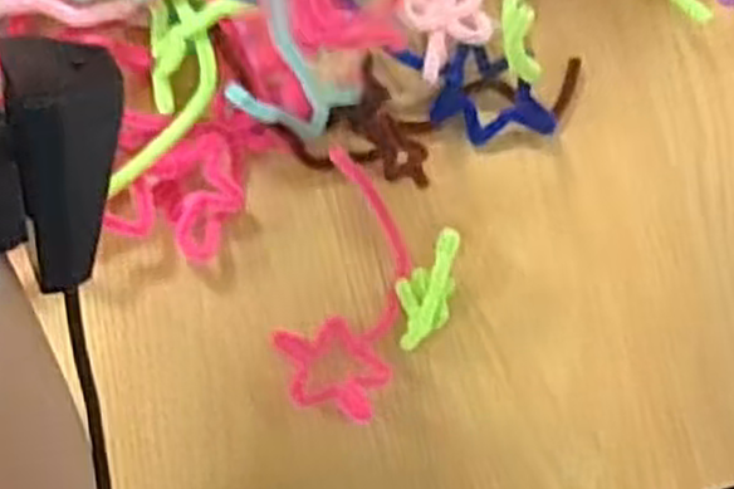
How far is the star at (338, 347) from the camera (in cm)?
41.8
